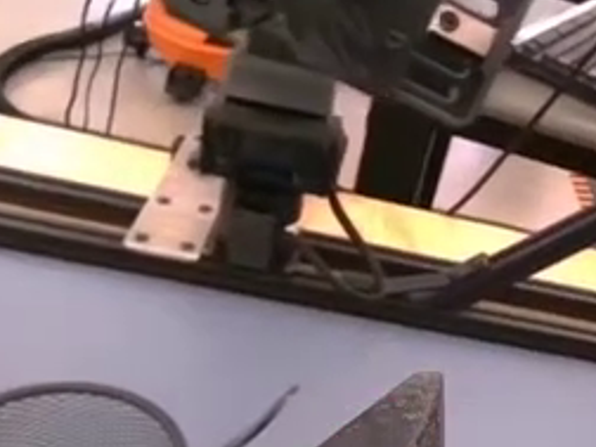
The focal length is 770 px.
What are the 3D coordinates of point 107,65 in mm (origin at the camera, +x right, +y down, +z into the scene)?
(-597, -513, 2782)

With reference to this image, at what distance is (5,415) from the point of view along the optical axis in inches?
12.67

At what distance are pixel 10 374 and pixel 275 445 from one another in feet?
0.492

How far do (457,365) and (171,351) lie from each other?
0.619ft

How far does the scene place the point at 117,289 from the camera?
1.780ft

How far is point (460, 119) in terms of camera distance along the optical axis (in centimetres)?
26.0

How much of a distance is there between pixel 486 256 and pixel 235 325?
17.8cm

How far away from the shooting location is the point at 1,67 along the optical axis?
260.8 cm

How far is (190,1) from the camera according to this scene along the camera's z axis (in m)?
0.282

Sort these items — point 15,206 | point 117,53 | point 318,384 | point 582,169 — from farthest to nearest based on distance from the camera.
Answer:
1. point 117,53
2. point 582,169
3. point 15,206
4. point 318,384

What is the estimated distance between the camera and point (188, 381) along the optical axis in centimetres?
48.0

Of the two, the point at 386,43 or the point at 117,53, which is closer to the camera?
the point at 386,43

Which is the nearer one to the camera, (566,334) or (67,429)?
(67,429)

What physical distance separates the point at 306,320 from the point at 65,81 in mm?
2260

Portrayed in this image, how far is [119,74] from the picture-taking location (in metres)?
2.662

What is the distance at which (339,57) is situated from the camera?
9.39 inches

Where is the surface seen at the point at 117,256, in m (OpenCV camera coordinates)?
(-0.116, 0.024, 0.555)

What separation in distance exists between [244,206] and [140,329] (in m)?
0.107

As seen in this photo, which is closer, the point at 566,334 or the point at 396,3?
the point at 396,3

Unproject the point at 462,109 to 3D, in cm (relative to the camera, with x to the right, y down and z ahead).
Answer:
(5.6, -3.9, 26.1)

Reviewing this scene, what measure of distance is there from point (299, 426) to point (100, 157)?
30.8 centimetres

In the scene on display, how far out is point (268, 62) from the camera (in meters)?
0.515

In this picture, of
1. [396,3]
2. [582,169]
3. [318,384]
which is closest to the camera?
[396,3]
